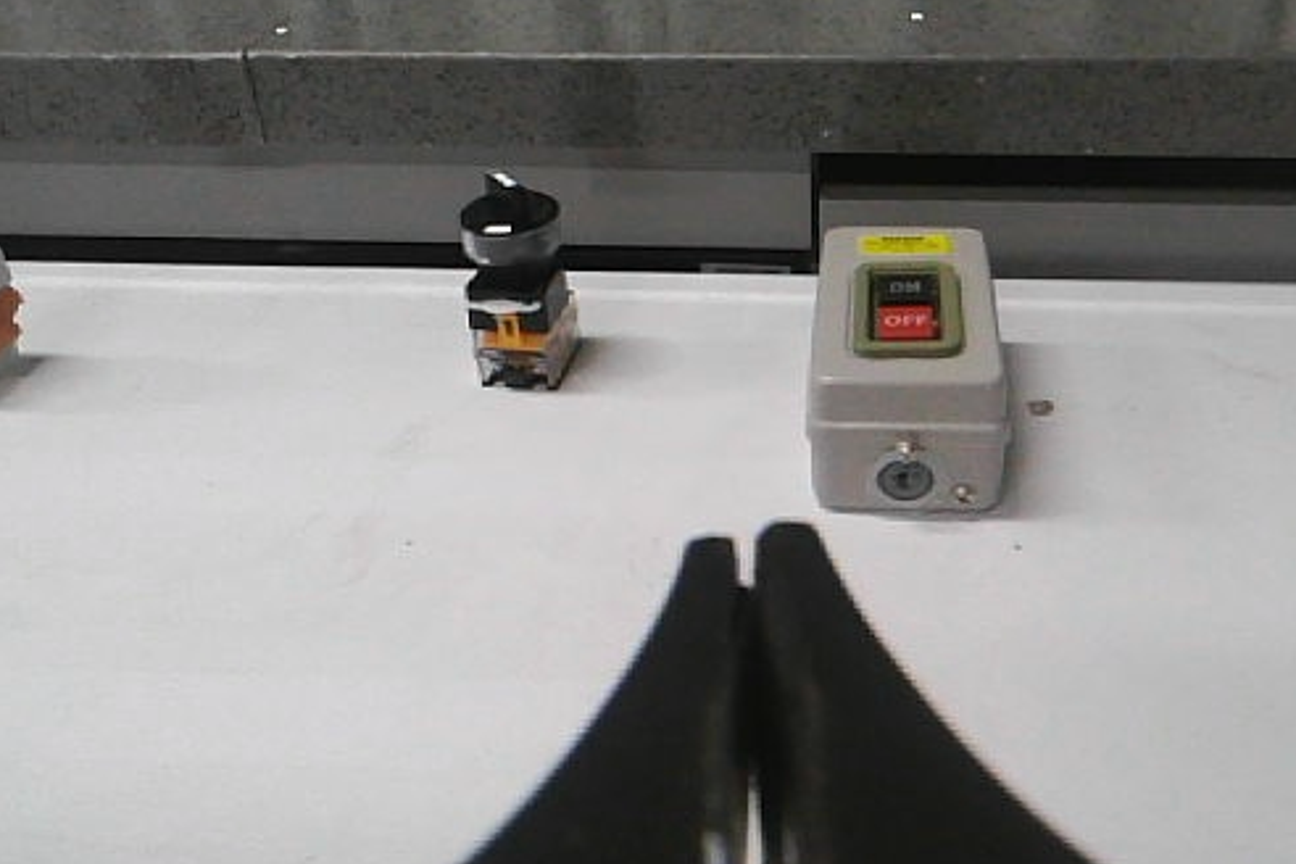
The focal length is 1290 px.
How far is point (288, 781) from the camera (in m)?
0.32
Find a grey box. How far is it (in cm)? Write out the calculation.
Location: (907, 364)
Edge pixels: (810, 371), (1007, 371)
Apparent size = 1007 - 810 = 197 px
Physical size ≈ 5.7 cm
Distance = focal length · physical size / apparent size = 1290 · 5.7 / 197 = 37.3 cm
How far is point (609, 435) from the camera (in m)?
0.44
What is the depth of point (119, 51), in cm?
51.9
